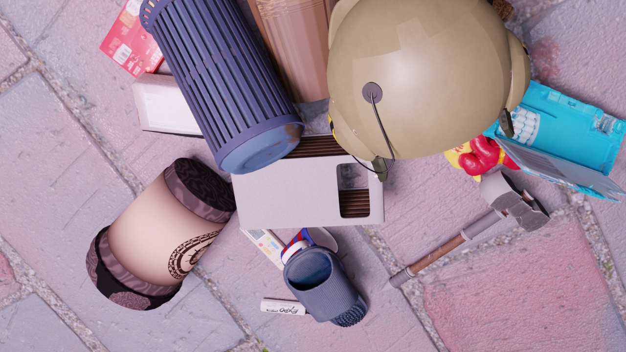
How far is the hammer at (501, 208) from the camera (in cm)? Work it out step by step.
Edge pixels: (383, 289), (550, 218)
Real size parallel to the image plane: about 31.8 cm
Size in pixels = sqrt((550 - 383)^2 + (289 - 218)^2) = 181 px
Focal length: about 450 px
Distance from the camera = focal length * real size / size in pixels = 450 * 31.8 / 181 = 79.1 cm
